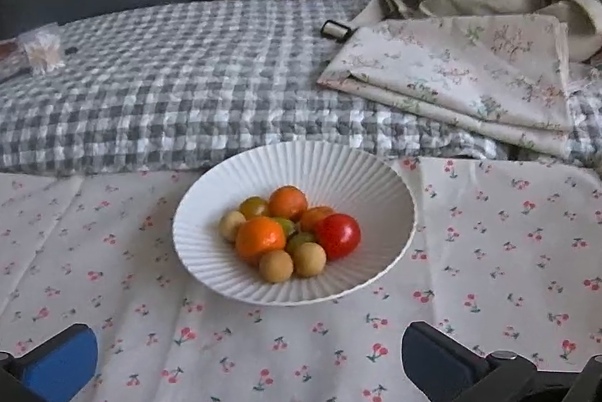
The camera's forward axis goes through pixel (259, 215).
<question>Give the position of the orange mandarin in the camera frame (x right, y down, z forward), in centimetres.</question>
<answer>(0.8, 1.9, 38.4)</answer>
